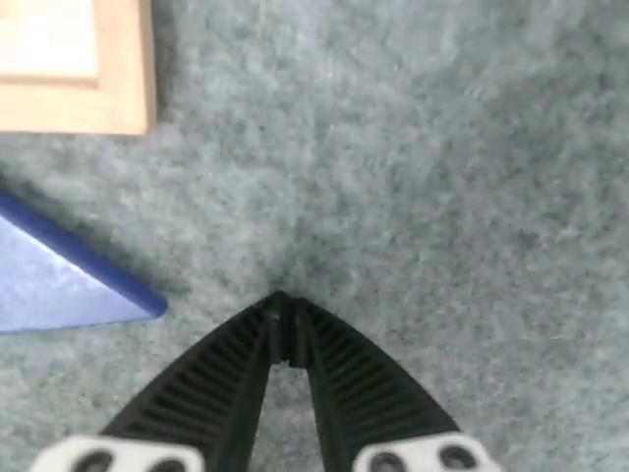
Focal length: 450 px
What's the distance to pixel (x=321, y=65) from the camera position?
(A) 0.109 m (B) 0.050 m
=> (A)
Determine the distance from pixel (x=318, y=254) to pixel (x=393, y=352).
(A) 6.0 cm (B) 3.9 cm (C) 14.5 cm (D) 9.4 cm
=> (B)
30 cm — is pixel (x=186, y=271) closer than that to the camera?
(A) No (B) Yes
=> (B)
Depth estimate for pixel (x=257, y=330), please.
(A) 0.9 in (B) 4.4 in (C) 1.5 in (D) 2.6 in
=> (B)
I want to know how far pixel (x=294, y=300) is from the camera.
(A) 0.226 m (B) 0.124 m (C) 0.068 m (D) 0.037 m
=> (B)
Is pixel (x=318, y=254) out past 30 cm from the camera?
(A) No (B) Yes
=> (A)
